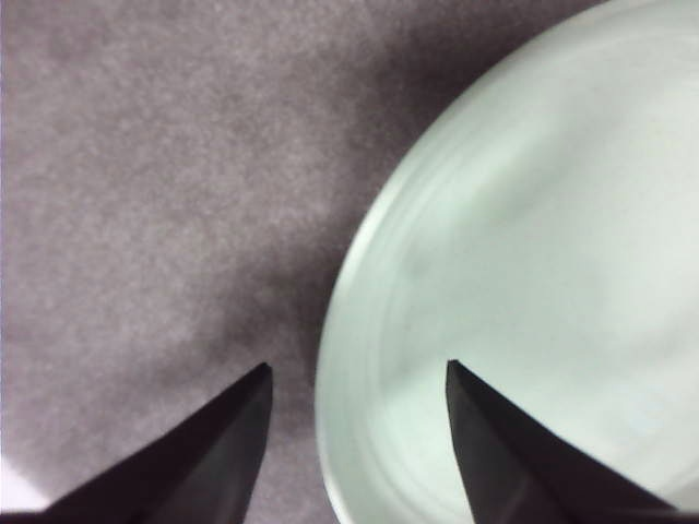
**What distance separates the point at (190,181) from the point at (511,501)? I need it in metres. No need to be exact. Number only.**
0.10

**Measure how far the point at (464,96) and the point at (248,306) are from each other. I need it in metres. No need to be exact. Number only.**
0.08

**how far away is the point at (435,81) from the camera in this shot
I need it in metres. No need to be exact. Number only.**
0.13

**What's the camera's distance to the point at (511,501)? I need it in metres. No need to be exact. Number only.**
0.09

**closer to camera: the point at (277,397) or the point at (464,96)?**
point at (464,96)

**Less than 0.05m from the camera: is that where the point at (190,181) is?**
nope

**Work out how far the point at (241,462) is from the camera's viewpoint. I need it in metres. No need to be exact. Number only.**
0.10

